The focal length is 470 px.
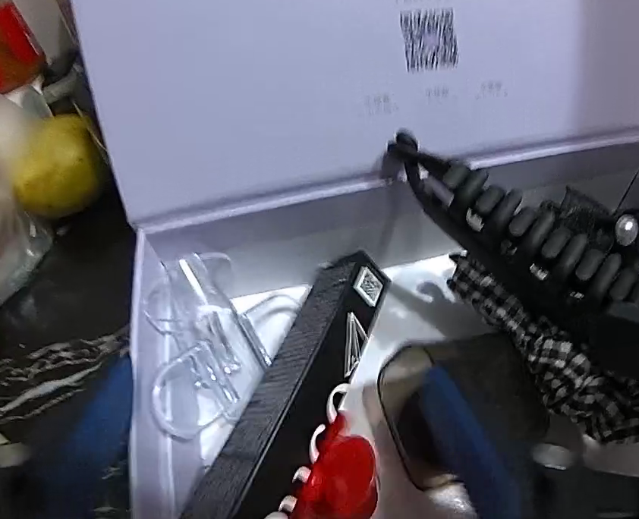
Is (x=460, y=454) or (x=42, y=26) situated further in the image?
(x=42, y=26)

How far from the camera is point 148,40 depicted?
0.420ft

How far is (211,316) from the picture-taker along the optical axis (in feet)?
0.518

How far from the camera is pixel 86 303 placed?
211 millimetres

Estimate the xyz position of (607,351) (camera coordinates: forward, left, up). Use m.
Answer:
(0.106, -0.077, -0.025)

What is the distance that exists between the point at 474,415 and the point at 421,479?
77mm

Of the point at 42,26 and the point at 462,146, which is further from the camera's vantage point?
the point at 42,26

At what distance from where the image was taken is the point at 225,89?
138 millimetres

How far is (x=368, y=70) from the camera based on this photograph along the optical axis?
0.461ft

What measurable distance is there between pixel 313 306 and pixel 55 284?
0.146 m

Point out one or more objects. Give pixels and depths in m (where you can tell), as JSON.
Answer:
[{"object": "checked fabric band", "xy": [559, 362]}, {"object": "dark marbled table", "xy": [66, 301], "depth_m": 0.212}, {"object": "yellow pear", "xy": [58, 172], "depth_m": 0.209}, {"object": "black ribbed hair clip", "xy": [544, 225], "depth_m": 0.120}, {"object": "open white gift box", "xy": [521, 165], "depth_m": 0.163}]

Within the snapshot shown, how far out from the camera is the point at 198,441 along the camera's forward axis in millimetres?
160

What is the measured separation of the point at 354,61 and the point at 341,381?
0.333 feet

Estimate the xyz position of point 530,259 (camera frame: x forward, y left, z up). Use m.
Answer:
(0.121, -0.059, -0.001)

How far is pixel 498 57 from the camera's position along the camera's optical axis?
0.142m

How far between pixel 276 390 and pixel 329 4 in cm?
12.2

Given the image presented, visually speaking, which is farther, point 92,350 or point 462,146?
point 92,350

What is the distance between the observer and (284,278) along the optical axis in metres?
0.192
